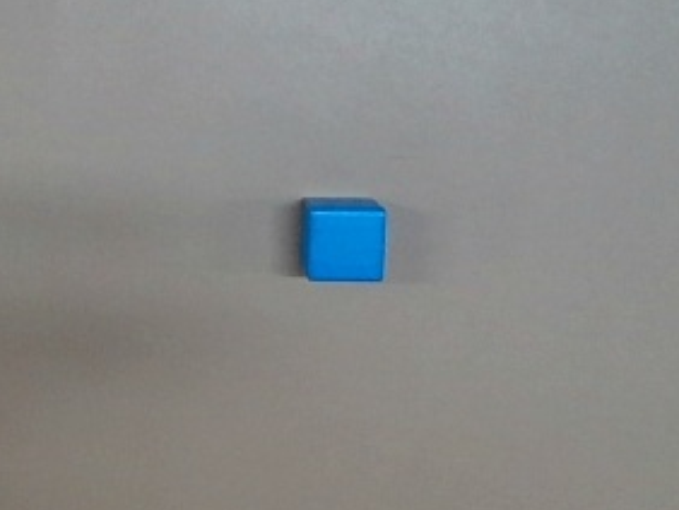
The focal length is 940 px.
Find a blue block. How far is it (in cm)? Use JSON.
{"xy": [343, 227], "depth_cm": 60.3}
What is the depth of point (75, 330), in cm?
66.3
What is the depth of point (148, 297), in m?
0.66
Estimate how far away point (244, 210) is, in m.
0.65
